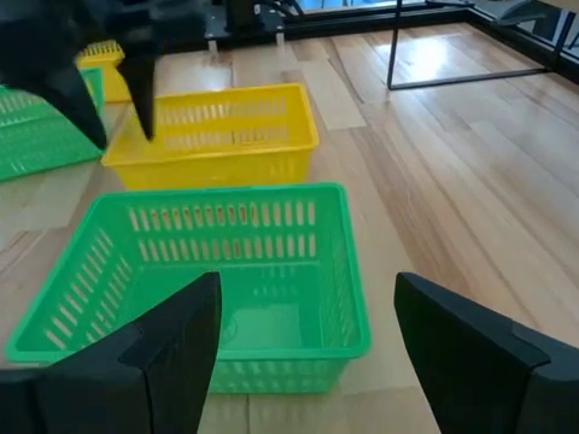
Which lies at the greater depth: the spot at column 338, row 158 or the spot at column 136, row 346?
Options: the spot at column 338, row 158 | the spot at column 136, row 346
the spot at column 338, row 158
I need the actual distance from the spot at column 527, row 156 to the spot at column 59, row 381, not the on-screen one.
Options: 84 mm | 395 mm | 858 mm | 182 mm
395 mm
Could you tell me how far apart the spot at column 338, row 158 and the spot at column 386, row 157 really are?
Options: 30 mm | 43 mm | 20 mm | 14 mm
43 mm
